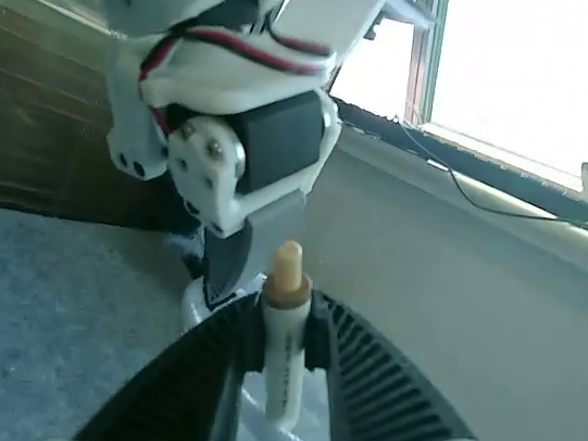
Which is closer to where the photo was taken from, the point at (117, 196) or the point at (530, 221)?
The point at (530, 221).

